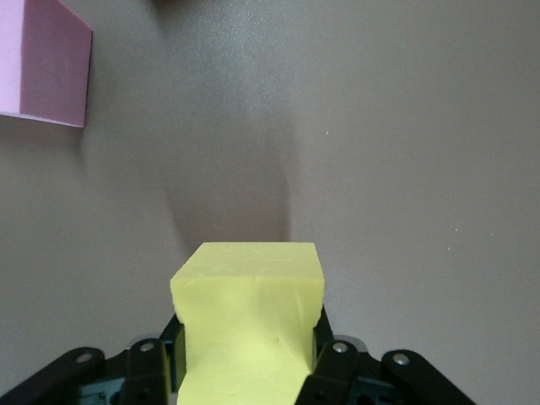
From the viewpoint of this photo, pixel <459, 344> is twenty-five centimetres away.
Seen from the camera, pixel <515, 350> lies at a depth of twenty-six centimetres.
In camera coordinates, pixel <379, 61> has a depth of twenty-two centimetres.
